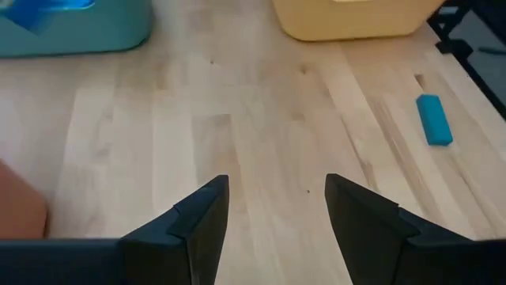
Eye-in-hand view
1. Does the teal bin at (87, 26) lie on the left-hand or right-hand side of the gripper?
Left.
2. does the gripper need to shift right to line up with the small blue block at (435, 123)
Yes
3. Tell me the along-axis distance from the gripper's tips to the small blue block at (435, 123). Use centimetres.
Close to 21.4 cm.
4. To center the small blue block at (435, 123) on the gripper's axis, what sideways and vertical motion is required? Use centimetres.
Move 21.6 cm to the right and 2.7 cm down.
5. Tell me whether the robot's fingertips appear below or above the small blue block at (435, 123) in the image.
The robot's fingertips appear below the small blue block at (435, 123) in the image.
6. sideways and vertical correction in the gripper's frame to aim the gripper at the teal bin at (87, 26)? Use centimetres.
The in-plane displacement from the gripper axis to the teal bin at (87, 26) amounts to 21.6 cm to the left and 8.6 cm up.
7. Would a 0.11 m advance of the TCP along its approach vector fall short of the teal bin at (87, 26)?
Yes
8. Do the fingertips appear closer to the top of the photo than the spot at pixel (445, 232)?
Yes.
